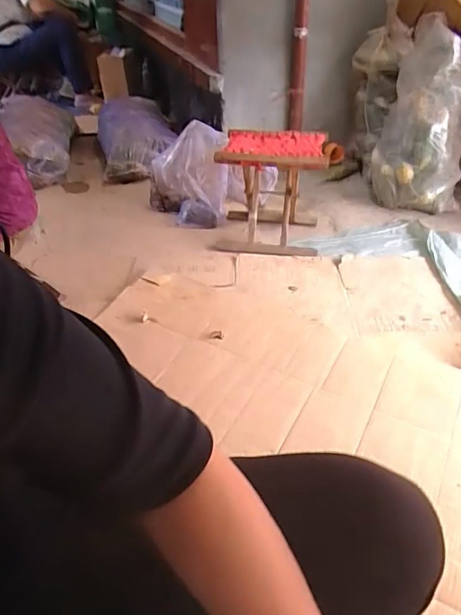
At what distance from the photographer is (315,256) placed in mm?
1454

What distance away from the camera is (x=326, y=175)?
2.065 m

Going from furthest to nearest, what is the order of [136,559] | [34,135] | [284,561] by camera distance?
[34,135], [136,559], [284,561]

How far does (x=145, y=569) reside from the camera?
1.078 feet

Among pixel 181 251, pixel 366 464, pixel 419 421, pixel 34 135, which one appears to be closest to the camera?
pixel 366 464

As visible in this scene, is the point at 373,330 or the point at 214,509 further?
the point at 373,330

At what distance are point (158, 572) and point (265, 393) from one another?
0.705m

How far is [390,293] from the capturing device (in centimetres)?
131.6

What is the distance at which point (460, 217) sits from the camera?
1727 millimetres

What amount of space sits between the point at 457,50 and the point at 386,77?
1.065 feet

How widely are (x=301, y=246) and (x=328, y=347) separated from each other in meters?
0.532

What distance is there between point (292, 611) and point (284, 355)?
2.666ft

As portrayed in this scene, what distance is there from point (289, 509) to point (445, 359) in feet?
2.723

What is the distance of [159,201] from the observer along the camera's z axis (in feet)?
5.648

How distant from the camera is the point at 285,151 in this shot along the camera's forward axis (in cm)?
151.8

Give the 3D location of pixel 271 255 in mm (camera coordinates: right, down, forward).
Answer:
(130, -165, 1454)

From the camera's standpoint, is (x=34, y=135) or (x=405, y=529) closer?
(x=405, y=529)

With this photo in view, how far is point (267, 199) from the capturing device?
1784 millimetres

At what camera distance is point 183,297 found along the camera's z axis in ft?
4.166

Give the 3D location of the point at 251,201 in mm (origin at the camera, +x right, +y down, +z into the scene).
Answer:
(70, -351, 1513)

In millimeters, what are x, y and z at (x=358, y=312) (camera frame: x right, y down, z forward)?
(352, 14, 1249)

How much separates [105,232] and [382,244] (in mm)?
1006

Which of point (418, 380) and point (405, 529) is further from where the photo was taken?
point (418, 380)
